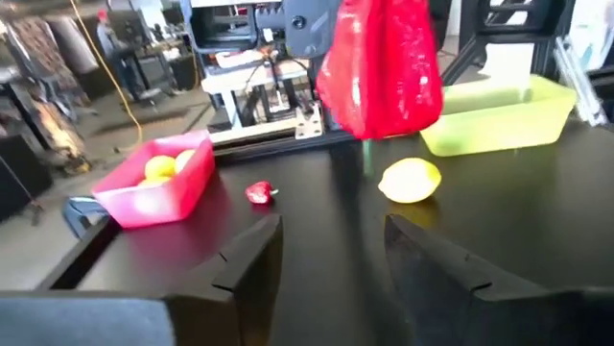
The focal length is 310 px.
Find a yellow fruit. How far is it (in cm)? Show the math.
Location: (410, 182)
Opposite edges: (386, 169), (432, 192)
Size in the image = √((432 − 386)² + (192 − 169)²) = 51 px
True size ≈ 5.8 cm
Depth = focal length × true size / size in the image = 310 × 5.8 / 51 = 35.3 cm
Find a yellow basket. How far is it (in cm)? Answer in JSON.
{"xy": [500, 116], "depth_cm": 40.3}
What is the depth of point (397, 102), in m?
0.075
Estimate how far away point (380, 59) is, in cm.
7.4
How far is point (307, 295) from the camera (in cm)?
29.0
